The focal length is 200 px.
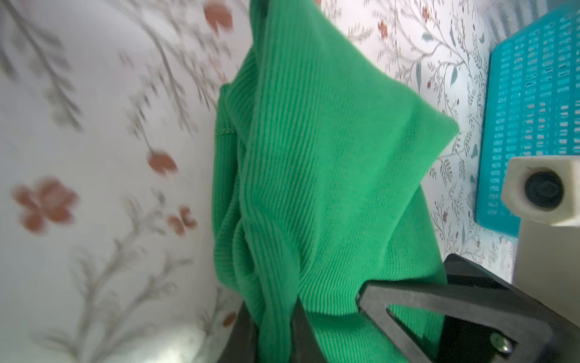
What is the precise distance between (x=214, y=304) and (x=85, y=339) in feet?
0.157

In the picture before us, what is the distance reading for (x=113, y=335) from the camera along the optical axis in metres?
0.080

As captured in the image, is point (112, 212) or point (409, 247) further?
point (409, 247)

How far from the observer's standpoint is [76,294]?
0.075 meters

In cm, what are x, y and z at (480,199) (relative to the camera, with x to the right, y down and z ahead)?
(28.9, 2.6, 28.3)

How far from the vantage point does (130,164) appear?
8.3 centimetres

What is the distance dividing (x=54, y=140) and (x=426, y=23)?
0.309m

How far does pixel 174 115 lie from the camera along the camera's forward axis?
3.60 inches

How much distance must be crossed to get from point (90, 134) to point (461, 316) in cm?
19.2

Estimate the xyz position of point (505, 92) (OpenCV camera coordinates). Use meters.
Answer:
(0.331, -0.116, 0.290)

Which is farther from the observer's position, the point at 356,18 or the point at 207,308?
the point at 356,18

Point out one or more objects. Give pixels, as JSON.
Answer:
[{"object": "teal basket", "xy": [530, 109]}]

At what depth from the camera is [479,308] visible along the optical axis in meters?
0.106

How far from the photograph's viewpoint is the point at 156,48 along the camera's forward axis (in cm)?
8.8

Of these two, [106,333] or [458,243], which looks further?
[458,243]

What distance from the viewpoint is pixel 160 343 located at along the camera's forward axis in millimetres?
89

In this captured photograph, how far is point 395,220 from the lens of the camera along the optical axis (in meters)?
0.113

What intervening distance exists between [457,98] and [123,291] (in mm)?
363
